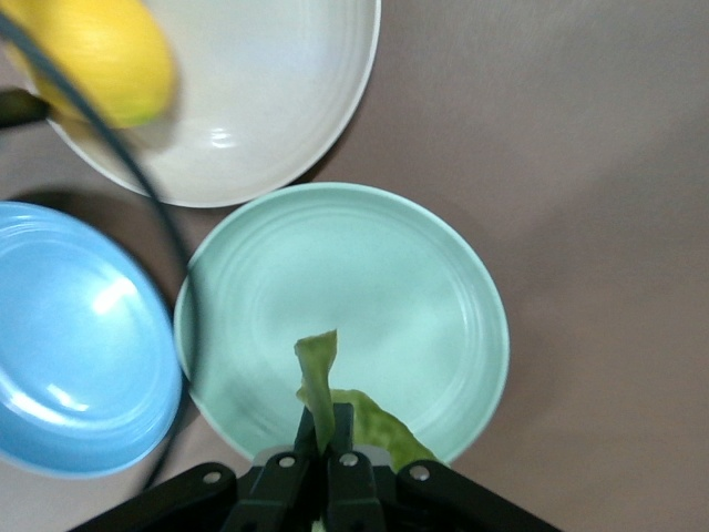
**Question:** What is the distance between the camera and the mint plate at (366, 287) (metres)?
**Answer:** 0.253 metres

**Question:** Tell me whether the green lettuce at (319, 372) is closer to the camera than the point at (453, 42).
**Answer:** yep

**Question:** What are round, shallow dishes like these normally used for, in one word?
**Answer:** Eating

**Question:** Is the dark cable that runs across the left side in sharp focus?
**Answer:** No, the cable looks soft and blurry, especially towards the top left.

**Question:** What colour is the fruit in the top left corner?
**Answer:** Bright yellow

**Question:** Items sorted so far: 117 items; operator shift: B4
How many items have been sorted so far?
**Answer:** 117 items

